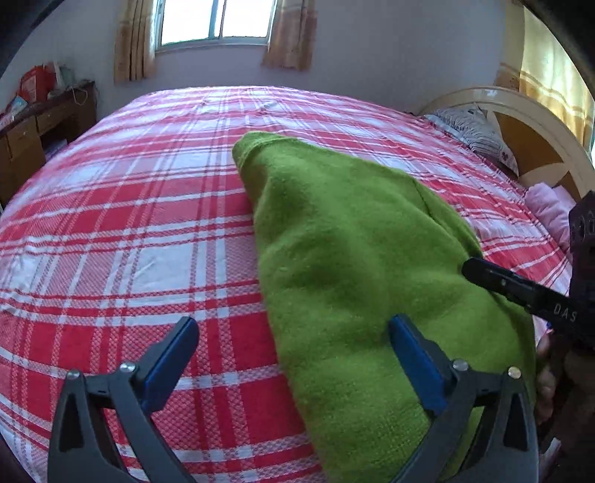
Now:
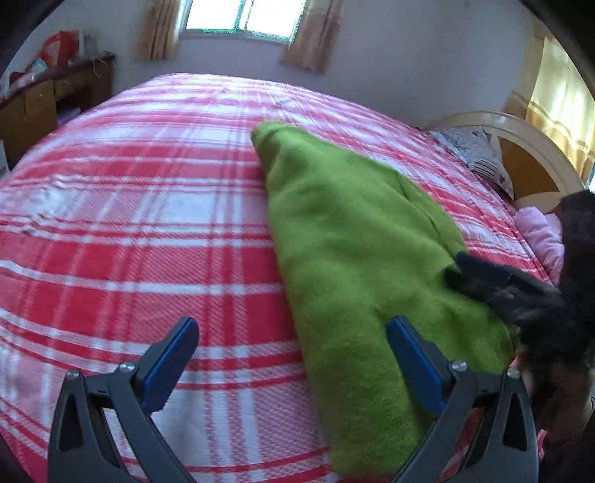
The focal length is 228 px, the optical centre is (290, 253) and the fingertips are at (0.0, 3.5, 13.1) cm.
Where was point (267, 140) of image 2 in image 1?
[252, 161]
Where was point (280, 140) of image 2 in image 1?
[267, 160]
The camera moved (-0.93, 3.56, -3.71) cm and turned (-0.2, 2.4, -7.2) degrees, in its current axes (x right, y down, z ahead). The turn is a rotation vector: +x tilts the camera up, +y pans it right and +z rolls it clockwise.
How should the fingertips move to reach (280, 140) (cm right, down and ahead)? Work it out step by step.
Match in image 1: (267, 160)
Lens distortion: too large to triangulate
Depth by eye ~ 19.6 cm
Right of the camera ~ -0.9 cm
Down from the camera ~ -10.6 cm
From the fingertips = (right, down, depth) - fingertips = (-0.9, -10.6, 19.6) - (0.0, 3.5, 13.1) = (-0.9, -14.1, 6.5) cm
Between the fingers? no
